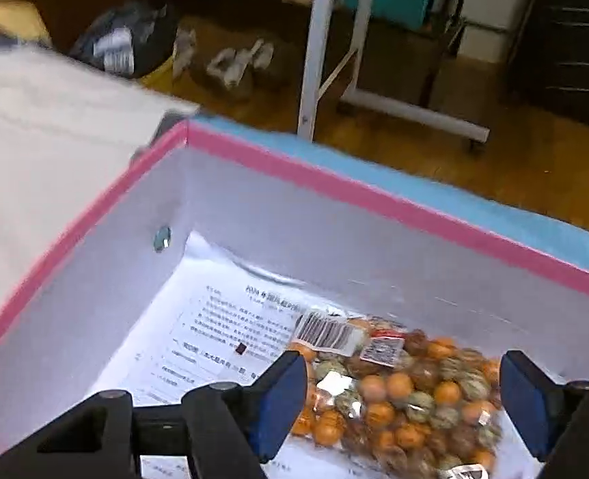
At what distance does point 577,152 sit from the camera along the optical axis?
124.0cm

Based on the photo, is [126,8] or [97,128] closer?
[97,128]

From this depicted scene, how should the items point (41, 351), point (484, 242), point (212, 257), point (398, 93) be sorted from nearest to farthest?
point (41, 351) → point (484, 242) → point (212, 257) → point (398, 93)

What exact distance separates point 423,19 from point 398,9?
0.117 metres

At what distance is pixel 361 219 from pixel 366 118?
102.5 centimetres

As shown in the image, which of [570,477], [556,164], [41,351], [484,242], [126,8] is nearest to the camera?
[570,477]

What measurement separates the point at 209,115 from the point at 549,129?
1.148 m

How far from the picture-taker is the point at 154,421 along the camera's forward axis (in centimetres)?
9.2

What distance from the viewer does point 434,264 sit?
281 mm

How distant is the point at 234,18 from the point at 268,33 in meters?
0.168

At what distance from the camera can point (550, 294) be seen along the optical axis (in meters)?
0.259

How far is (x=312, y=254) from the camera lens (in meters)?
0.319

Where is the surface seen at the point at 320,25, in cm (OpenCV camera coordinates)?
(3.3, -35.0, 79.1)

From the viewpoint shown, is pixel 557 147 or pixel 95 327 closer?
pixel 95 327

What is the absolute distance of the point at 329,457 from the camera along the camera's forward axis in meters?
0.271

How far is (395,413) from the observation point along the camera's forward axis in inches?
10.81

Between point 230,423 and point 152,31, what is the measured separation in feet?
3.092

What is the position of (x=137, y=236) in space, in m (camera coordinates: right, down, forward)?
(-0.095, -0.002, 0.296)

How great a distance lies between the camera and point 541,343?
11.20 inches

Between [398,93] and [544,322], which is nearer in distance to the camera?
[544,322]

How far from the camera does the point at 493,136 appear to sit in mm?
1247

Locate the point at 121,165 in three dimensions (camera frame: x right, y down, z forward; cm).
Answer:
(-15.7, -6.5, 43.8)

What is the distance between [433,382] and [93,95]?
17.79 inches
